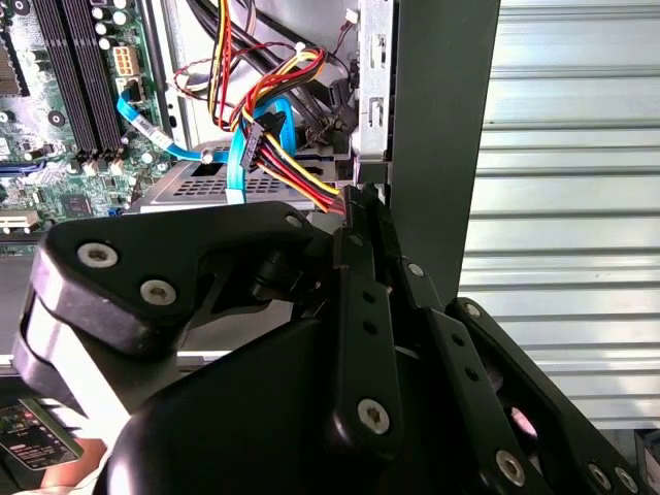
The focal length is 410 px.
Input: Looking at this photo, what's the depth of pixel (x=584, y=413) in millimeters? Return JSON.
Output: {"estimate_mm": 494}
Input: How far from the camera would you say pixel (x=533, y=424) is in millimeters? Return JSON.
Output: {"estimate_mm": 93}
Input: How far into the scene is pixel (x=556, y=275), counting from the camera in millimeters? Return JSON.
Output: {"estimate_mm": 403}
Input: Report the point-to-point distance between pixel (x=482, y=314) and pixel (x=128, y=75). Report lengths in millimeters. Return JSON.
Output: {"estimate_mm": 287}
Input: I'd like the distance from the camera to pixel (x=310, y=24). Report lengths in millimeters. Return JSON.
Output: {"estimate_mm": 292}
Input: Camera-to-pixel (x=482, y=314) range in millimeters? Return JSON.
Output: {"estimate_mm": 119}
